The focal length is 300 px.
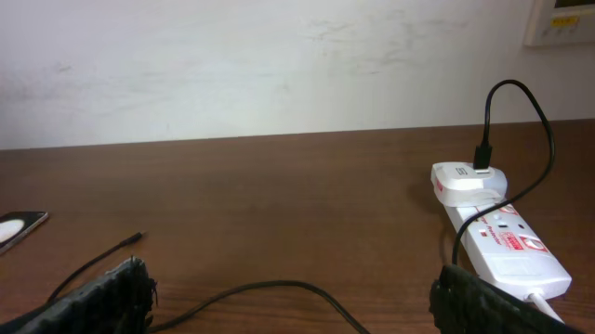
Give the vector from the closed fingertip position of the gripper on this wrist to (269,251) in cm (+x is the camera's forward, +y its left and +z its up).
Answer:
(24.8, 2.9, -6.3)

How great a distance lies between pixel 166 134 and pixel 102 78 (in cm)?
16.6

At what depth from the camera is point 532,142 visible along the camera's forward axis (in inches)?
20.01

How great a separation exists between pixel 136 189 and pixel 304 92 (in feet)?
1.148

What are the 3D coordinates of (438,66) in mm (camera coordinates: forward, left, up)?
(548, -262, 183)

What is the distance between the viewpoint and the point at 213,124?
2.113 ft

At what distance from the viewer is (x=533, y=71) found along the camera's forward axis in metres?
0.539

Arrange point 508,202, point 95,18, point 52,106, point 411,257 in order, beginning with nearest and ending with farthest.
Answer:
point 411,257, point 508,202, point 95,18, point 52,106

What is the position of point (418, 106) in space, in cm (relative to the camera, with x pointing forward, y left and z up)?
(58.8, -24.2, 11.7)

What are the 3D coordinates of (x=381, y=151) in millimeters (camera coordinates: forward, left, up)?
(530, -153, 25)

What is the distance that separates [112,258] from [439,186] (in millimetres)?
394

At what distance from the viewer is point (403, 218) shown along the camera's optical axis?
1.216ft

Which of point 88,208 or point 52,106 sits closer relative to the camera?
point 88,208

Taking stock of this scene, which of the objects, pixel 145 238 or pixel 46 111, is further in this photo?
pixel 46 111

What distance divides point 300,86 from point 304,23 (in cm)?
11.3

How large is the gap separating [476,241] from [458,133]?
13.10 inches

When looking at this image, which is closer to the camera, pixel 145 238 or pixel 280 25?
pixel 145 238

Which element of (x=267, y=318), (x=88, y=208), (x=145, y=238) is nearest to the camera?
(x=267, y=318)

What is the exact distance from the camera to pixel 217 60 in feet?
1.899

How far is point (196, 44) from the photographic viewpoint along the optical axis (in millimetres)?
566

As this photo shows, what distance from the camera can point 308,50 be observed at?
0.555 meters

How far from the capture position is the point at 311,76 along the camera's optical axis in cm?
57.8

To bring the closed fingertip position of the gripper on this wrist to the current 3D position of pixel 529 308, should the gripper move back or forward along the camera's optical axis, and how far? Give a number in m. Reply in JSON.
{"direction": "back", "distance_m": 0.030}

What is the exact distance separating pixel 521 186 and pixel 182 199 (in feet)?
1.573

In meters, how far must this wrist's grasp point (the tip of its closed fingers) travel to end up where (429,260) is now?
0.263

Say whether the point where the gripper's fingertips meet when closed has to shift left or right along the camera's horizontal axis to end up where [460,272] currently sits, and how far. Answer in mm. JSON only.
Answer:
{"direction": "right", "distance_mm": 46}

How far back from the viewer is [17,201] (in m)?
0.501
